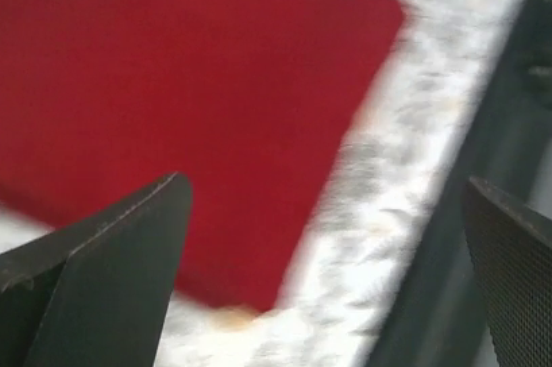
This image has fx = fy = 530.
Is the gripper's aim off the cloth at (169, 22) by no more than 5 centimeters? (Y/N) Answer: N
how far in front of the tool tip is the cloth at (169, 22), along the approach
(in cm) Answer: approx. 12.2 centimeters
